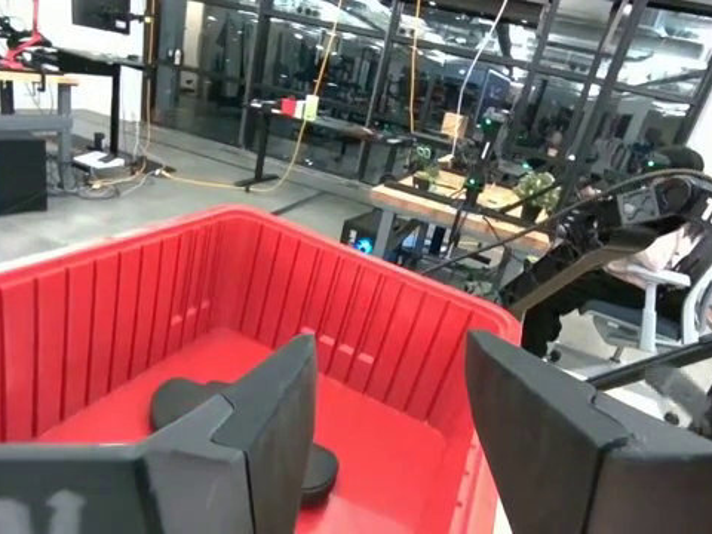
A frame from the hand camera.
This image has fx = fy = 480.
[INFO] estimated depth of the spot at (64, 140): 11.3 feet
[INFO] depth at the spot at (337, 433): 2.1 feet
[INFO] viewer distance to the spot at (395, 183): 7.4 feet
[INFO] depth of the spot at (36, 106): 11.5 feet
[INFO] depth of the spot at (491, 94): 13.6 feet
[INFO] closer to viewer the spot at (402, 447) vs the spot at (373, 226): the spot at (402, 447)
